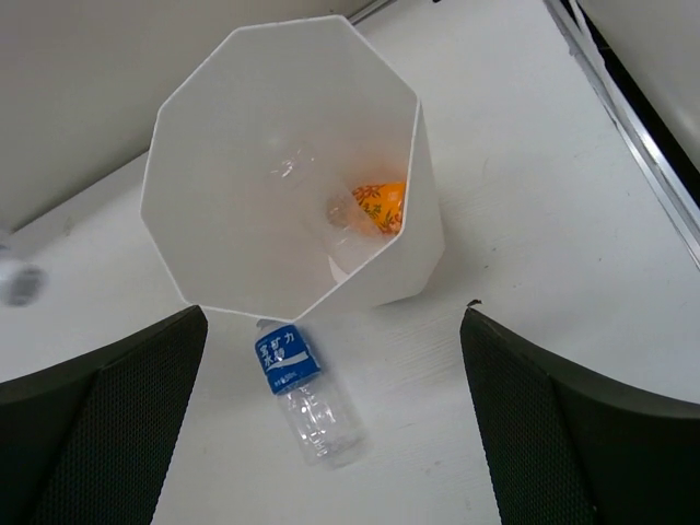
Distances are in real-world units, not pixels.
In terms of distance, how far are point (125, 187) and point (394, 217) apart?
513mm

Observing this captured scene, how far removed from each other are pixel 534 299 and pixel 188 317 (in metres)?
0.434

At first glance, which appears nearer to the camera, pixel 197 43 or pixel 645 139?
pixel 645 139

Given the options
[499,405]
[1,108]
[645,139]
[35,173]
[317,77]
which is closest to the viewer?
[499,405]

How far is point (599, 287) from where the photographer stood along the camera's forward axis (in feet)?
1.514

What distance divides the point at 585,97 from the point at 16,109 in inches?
29.04

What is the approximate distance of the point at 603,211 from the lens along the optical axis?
471 mm

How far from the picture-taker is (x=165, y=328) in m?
0.121

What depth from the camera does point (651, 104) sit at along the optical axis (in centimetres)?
49.8

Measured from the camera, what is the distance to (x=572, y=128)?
0.495m

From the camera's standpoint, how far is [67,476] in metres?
0.079

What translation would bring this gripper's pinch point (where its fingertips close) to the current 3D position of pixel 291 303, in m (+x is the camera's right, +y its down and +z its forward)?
(-0.051, 0.017, 0.271)

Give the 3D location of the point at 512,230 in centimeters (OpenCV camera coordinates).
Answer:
(19.0, -4.6, 50.2)

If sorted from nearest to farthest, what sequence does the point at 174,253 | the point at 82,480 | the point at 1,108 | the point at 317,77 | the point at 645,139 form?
the point at 82,480 → the point at 174,253 → the point at 317,77 → the point at 645,139 → the point at 1,108

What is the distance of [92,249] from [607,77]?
2.677 feet

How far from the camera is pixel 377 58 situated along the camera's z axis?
275 mm

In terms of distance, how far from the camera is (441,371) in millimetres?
508

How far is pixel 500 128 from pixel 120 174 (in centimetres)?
62.4

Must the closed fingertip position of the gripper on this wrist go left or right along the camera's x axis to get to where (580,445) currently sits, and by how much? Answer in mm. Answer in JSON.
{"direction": "right", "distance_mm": 45}

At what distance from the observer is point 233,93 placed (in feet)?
1.153

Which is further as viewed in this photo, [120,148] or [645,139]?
[120,148]

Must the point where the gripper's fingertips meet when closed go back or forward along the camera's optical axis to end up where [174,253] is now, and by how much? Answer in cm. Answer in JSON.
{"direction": "forward", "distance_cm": 17.2}

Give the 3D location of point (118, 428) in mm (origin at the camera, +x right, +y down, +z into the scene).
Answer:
(-52, 36, 95)

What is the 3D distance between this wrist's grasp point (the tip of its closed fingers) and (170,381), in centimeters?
5.5

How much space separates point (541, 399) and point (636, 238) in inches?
18.13

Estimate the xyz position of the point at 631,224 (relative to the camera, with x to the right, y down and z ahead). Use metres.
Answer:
(0.304, -0.048, 0.459)

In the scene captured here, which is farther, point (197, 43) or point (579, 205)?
point (197, 43)
